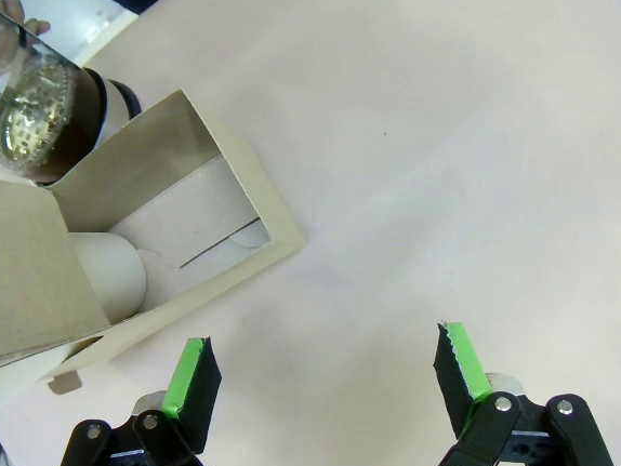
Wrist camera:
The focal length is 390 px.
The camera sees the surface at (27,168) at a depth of 19.8 cm.
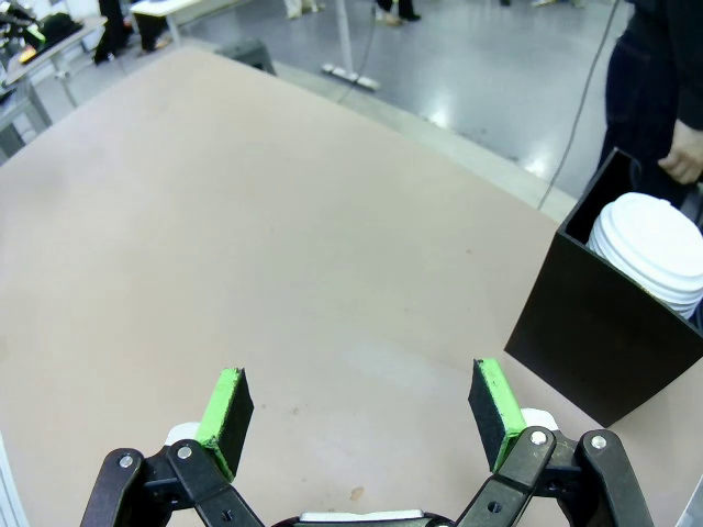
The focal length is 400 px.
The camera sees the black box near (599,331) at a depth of 20.3 cm.
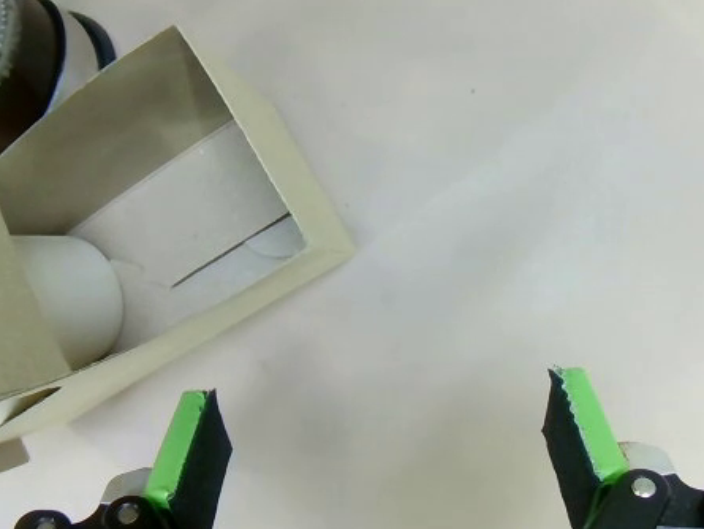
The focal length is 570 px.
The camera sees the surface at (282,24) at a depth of 25.4 cm.
